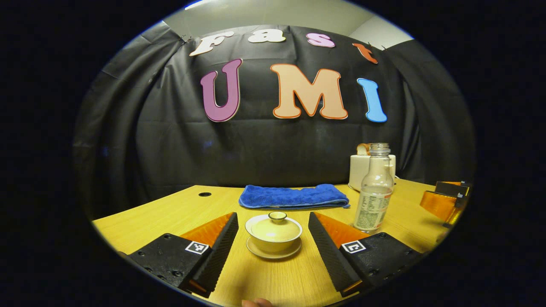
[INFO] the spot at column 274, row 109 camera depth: 53.0cm
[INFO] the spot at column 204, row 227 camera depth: 10.0cm
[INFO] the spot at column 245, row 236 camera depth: 22.3cm
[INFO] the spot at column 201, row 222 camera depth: 25.6cm
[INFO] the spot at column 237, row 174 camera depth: 59.4cm
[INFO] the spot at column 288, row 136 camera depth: 55.7cm
